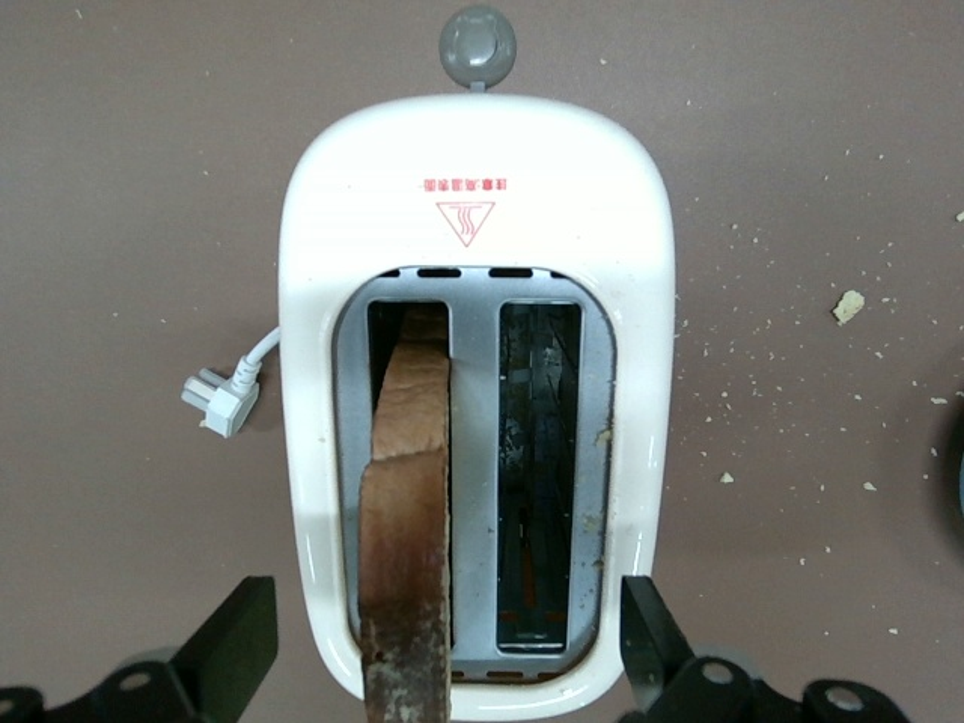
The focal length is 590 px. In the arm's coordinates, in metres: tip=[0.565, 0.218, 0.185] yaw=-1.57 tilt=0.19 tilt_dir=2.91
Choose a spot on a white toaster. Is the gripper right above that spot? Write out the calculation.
White toaster: at (633, 226)
Going straight down, the gripper lands at: (450, 588)
Error right in the image ≈ 0.055 m
Error up in the image ≈ 0.097 m
Image right, in the arm's axes = (cos(yaw), sin(yaw)) = (cos(-1.57), sin(-1.57)) = (0.001, -1.000)
Image up, in the arm's axes = (-sin(yaw), cos(yaw)) = (1.000, 0.001)
Move = error right × image right + error up × image up = 0.055 × (0.001, -1.000) + 0.097 × (1.000, 0.001) = (0.097, -0.055) m
Goal = tip + move = (0.565, 0.218) + (0.097, -0.055) = (0.662, 0.163) m
Distance to move = √(0.097² + (-0.055)²) = 0.112 m
Lined up (within 0.02 m)? 0.112 ≥ 0.02, so no
